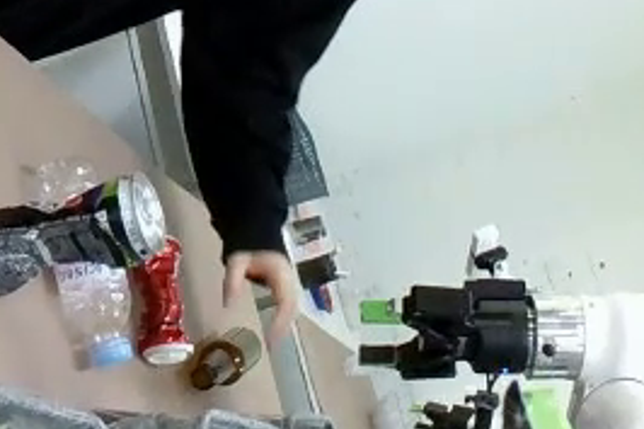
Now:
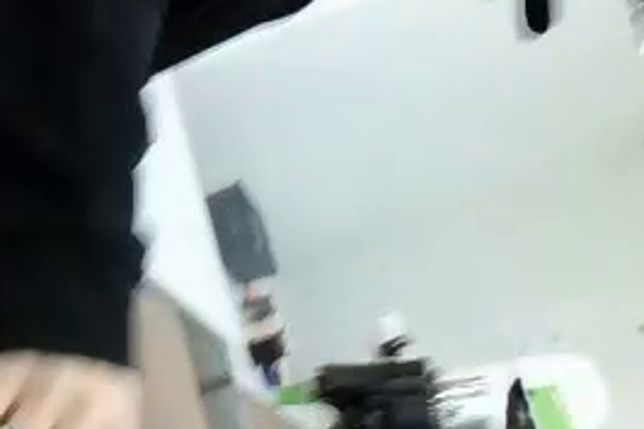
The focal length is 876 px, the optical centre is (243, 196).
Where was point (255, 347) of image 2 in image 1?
[304, 268]
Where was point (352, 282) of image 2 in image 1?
[397, 206]
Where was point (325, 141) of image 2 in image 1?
[374, 62]
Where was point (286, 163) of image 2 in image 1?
[334, 84]
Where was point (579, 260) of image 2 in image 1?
[627, 189]
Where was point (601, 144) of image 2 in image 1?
out of view
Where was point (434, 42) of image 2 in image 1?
out of view
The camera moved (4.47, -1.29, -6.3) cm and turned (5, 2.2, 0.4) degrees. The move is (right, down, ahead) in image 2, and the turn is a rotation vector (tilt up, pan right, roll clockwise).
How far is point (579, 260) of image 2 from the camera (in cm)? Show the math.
Same point in image 1: (627, 189)
Lens distortion: too large to triangulate
Estimated depth: about 376.5 cm
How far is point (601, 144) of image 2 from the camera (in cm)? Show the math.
Same point in image 1: out of view, so can't triangulate
Estimated depth: about 372.6 cm
